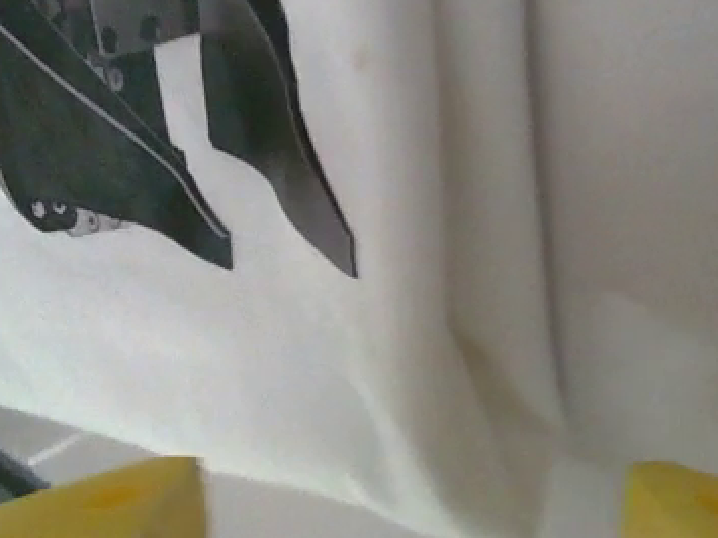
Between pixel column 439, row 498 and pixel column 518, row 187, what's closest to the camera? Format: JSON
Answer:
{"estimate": "pixel column 518, row 187"}
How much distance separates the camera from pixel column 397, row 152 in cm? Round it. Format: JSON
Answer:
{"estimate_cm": 11}
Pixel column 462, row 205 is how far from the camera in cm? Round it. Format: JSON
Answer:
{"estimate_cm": 12}
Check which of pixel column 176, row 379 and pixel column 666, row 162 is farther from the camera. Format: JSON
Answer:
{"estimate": "pixel column 176, row 379"}
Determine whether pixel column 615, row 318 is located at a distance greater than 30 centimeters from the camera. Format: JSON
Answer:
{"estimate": false}
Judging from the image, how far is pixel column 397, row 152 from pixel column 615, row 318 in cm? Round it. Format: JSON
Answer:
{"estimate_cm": 4}
